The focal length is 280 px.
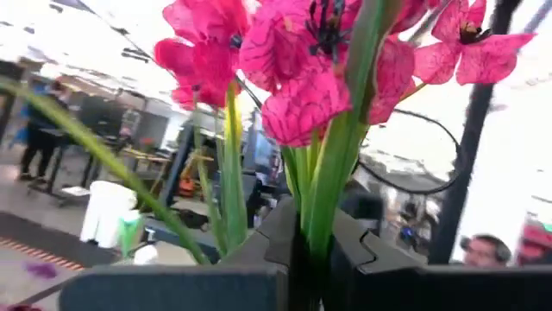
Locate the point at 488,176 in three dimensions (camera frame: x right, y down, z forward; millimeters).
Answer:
(2218, 195, 2915)

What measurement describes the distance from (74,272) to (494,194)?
411.6cm

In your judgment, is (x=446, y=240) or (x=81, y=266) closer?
(x=446, y=240)

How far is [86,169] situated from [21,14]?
223.4 cm

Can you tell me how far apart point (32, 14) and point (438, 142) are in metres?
5.529

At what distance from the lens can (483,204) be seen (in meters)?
2.896

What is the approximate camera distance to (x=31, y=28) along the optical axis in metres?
3.805

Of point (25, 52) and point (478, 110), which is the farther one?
point (25, 52)

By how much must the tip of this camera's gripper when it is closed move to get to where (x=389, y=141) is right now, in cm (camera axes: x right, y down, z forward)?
(140.5, -23.5, 344.1)

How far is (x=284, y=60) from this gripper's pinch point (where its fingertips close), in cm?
5.5

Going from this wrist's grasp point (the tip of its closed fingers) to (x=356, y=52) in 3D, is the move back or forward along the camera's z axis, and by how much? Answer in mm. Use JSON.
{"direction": "back", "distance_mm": 26}

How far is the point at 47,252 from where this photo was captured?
8.499 feet

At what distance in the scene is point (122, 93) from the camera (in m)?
4.423

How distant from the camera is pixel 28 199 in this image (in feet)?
11.980

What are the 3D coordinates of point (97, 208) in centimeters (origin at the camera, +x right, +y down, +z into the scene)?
(-199.4, 55.7, 306.0)

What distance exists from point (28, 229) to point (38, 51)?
2657 mm

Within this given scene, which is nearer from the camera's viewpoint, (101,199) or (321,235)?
(321,235)

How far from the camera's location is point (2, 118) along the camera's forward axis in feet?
13.913

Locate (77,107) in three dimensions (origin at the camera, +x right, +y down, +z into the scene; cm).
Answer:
(-311.9, -78.4, 428.9)

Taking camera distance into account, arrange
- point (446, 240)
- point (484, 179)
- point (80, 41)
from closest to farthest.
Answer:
point (446, 240) → point (484, 179) → point (80, 41)

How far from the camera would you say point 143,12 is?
3638mm

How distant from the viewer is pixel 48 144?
4.225m

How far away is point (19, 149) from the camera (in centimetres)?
426.5

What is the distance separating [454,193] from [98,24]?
15.084 ft

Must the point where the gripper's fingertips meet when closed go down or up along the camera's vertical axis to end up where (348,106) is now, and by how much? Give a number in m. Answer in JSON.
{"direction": "up", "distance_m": 0.035}

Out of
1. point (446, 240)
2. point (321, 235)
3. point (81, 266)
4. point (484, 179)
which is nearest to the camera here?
point (321, 235)

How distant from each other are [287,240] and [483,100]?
0.761 metres
